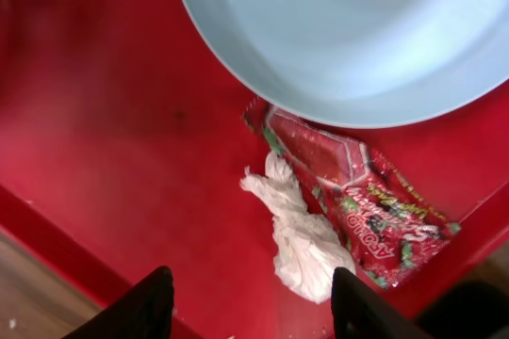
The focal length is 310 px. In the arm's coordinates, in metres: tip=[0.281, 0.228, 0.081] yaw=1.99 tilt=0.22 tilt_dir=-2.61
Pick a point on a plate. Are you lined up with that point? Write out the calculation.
Plate: pixel (364, 64)
Going straight down, the gripper lands at: (256, 196)
Gap right in the image ≈ 0.055 m
Gap up in the image ≈ 0.074 m
Image right, in the arm's axes = (cos(yaw), sin(yaw)) = (cos(1.99), sin(1.99)) = (-0.407, 0.913)
Image up, in the arm's axes = (-sin(yaw), cos(yaw)) = (-0.913, -0.407)
Move = gap right × image right + gap up × image up = 0.055 × (-0.407, 0.913) + 0.074 × (-0.913, -0.407) = (-0.090, 0.020) m
Goal = tip + move = (0.281, 0.228) + (-0.090, 0.020) = (0.191, 0.248) m
Length of the move = √((-0.090)² + 0.020²) = 0.092 m
Lined up (within 0.02 m)? 0.092 ≥ 0.02, so no
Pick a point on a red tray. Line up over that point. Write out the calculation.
Red tray: pixel (100, 172)
Going straight down, the gripper lands at: (256, 196)
Gap right in the image ≈ -0.093 m
Gap up in the image ≈ 0.013 m
Image right, in the arm's axes = (cos(yaw), sin(yaw)) = (cos(1.99), sin(1.99)) = (-0.407, 0.913)
Image up, in the arm's axes = (-sin(yaw), cos(yaw)) = (-0.913, -0.407)
Move = gap right × image right + gap up × image up = -0.093 × (-0.407, 0.913) + 0.013 × (-0.913, -0.407) = (0.026, -0.090) m
Goal = tip + move = (0.281, 0.228) + (0.026, -0.090) = (0.307, 0.138) m
Length of the move = √(0.026² + (-0.090)²) = 0.094 m
Lined up before moving (within 0.02 m)? 0.094 ≥ 0.02, so no
